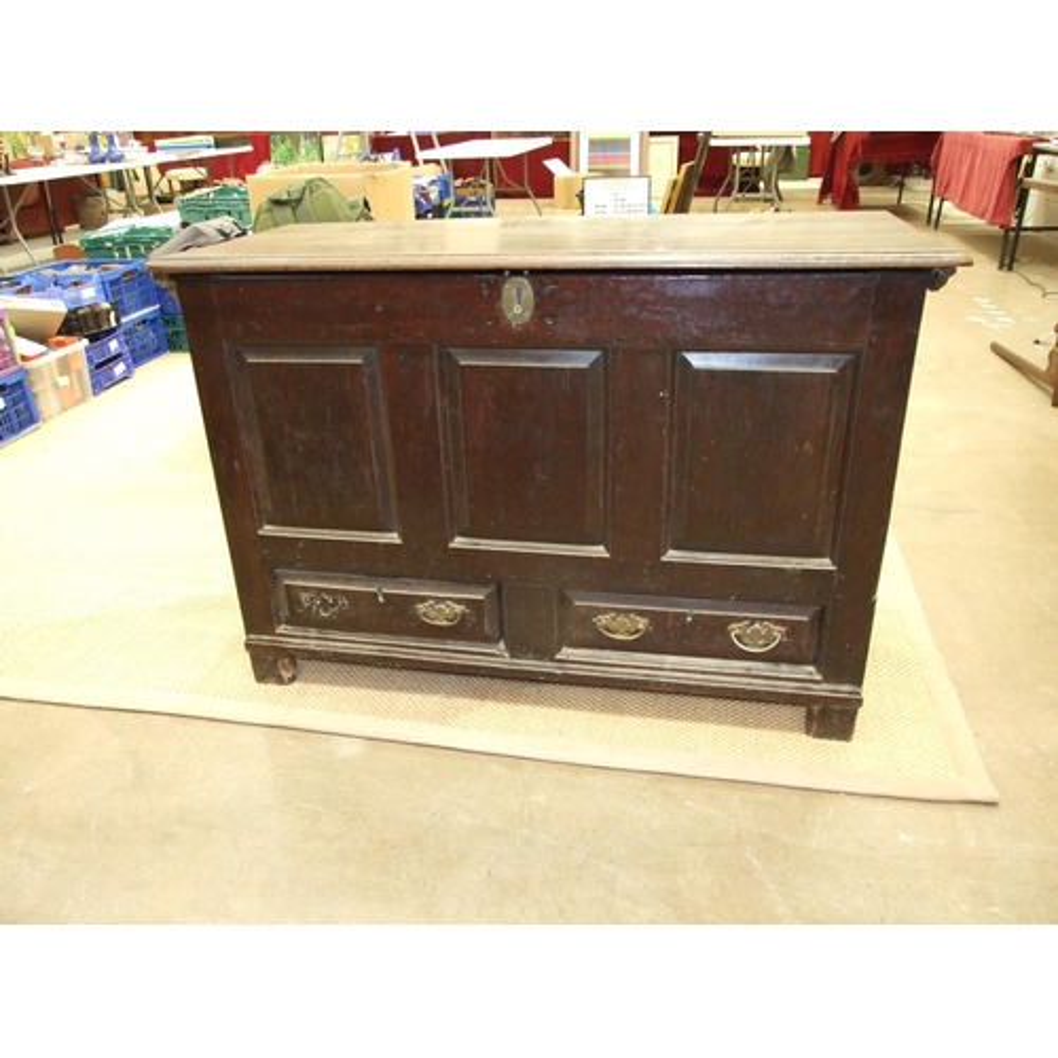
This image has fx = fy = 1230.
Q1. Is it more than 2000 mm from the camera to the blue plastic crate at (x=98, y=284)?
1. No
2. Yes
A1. 2

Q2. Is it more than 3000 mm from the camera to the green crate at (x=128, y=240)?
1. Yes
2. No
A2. 1

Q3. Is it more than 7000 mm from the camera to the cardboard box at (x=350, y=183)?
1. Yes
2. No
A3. 2

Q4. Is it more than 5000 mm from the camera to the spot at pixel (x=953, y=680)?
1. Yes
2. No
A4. 2

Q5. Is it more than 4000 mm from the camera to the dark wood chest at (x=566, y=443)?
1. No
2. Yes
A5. 1

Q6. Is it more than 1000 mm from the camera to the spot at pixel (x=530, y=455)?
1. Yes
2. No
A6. 1

